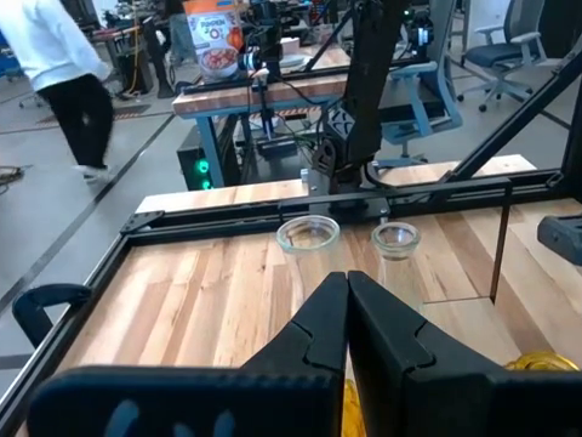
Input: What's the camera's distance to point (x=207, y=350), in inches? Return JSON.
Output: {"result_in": 17.7}
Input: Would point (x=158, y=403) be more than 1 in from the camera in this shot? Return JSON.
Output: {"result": true}
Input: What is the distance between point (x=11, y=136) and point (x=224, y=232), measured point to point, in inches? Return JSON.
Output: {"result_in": 213.2}
